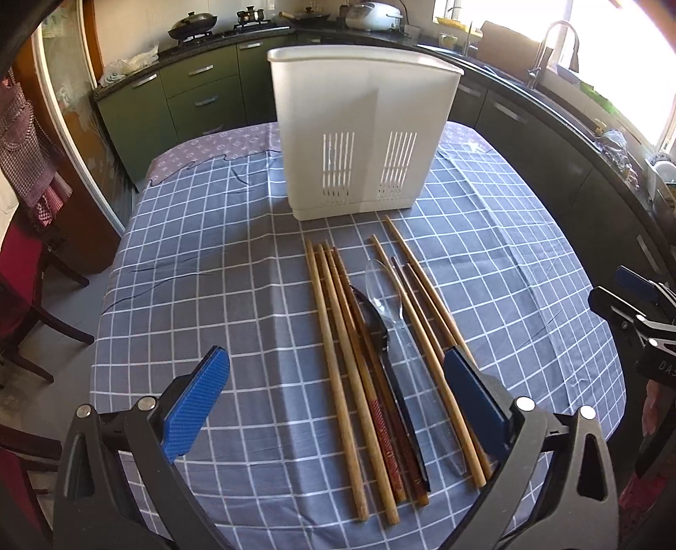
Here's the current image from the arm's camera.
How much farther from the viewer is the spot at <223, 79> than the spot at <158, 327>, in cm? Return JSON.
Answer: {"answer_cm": 93.1}
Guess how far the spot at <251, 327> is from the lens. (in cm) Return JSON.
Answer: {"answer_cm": 19.5}
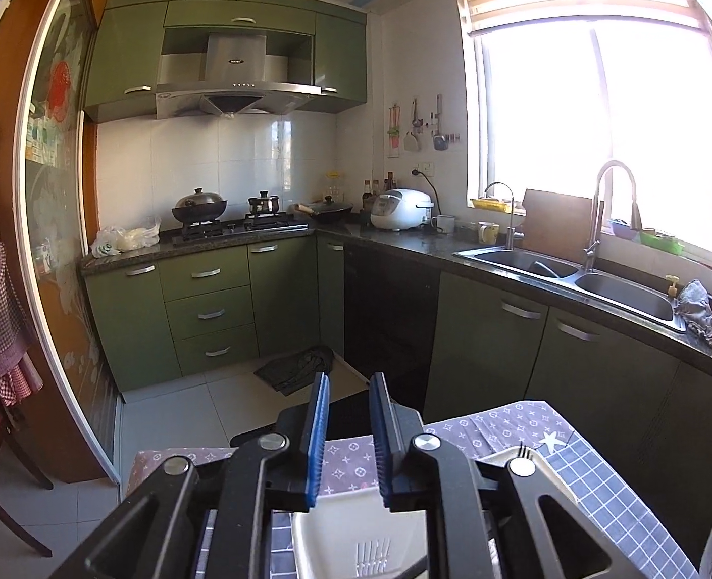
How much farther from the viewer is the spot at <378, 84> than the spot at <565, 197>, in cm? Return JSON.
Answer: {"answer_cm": 68.7}
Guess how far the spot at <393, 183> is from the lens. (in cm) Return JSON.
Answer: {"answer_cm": 182.2}
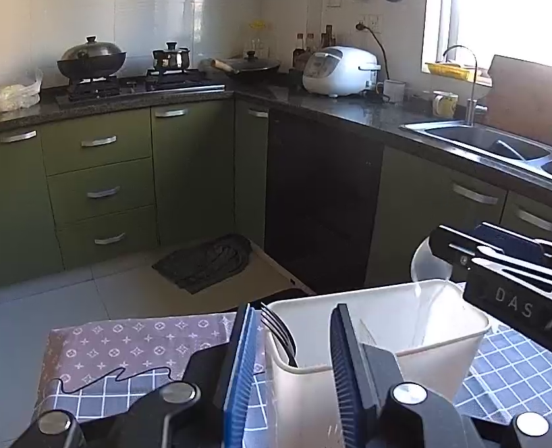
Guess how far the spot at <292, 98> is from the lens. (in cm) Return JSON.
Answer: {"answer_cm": 155.3}
